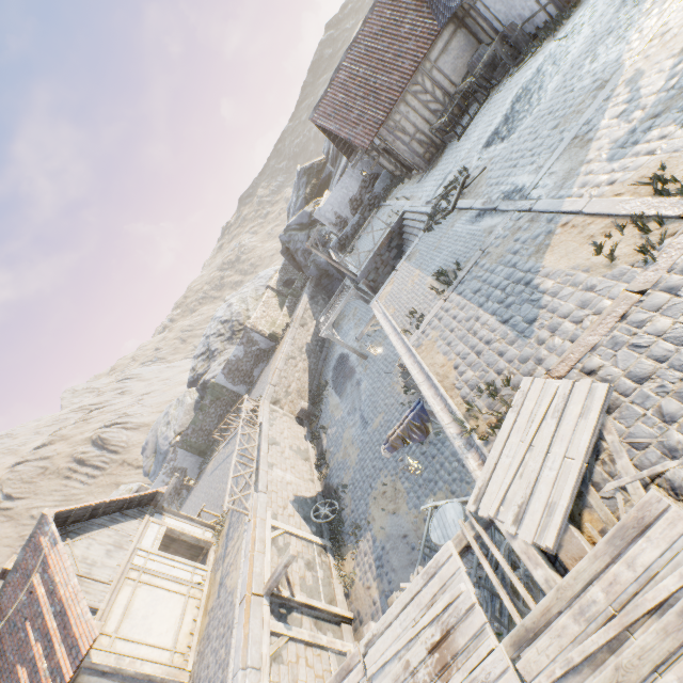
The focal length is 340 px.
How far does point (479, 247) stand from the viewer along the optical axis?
27.5 feet

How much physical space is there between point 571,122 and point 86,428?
74950 millimetres

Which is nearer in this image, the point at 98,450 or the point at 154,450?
the point at 154,450

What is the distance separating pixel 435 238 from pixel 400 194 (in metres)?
8.83

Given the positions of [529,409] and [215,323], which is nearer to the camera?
[529,409]

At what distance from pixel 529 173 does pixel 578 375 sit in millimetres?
5891

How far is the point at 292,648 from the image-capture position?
870 centimetres

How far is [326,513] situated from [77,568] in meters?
8.35

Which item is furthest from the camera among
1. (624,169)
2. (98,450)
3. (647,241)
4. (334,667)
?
(98,450)

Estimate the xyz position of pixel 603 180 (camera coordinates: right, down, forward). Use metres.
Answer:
(4.49, -2.75, 5.85)

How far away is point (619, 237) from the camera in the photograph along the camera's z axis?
4980mm

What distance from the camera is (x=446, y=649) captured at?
12.5 ft

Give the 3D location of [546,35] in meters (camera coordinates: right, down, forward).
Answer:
(6.95, -10.34, 11.55)

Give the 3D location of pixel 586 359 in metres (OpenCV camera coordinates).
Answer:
(3.19, 0.23, 4.45)

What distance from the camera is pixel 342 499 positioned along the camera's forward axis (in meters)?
14.2

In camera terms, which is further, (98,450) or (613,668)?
(98,450)

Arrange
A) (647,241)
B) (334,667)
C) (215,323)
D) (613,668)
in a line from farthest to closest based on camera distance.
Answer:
(215,323), (334,667), (647,241), (613,668)

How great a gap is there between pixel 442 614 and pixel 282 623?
22.9ft

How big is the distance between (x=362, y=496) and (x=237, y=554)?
4.79 metres

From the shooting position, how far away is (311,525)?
1347cm

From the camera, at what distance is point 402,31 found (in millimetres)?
15156

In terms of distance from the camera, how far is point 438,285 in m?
9.26

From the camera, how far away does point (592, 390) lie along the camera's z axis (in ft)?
13.5
